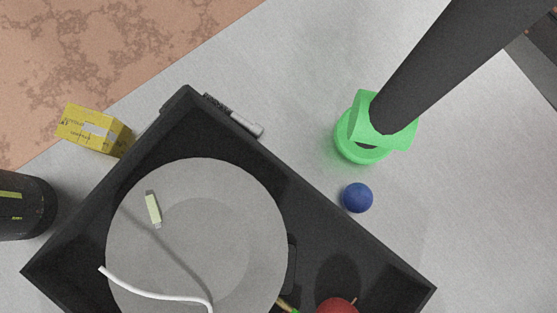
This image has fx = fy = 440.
1. Depth of the bolt located at [237, 117] from the viewer? Use a full sentence.
Relative to the camera, the bolt located at [237, 117] sits at a depth of 61.4 centimetres.
2. I'd like the distance from the camera to the ball located at [357, 197]. Use a full sentence.
From where the picture was taken, the ball located at [357, 197] is about 58.2 centimetres away.
3. Given 40 centimetres, is the plug located at [153, 210] nearer the camera than that? (yes/no)
No.
